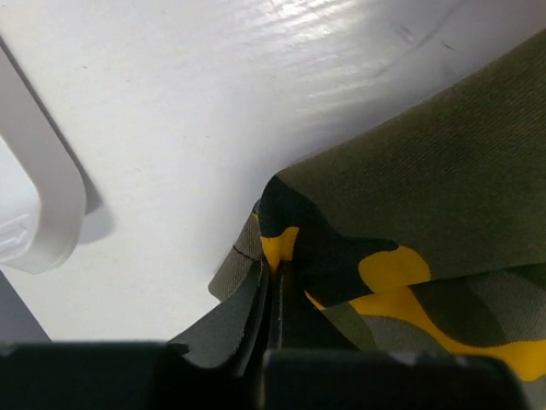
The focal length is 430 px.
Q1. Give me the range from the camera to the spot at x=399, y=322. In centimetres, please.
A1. 14.3

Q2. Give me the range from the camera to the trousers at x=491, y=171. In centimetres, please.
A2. 11.3

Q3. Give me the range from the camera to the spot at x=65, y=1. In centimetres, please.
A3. 13.2

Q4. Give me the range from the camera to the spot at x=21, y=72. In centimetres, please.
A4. 14.7

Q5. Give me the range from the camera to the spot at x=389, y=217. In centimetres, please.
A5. 12.7

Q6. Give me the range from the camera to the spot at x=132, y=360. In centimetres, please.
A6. 3.3

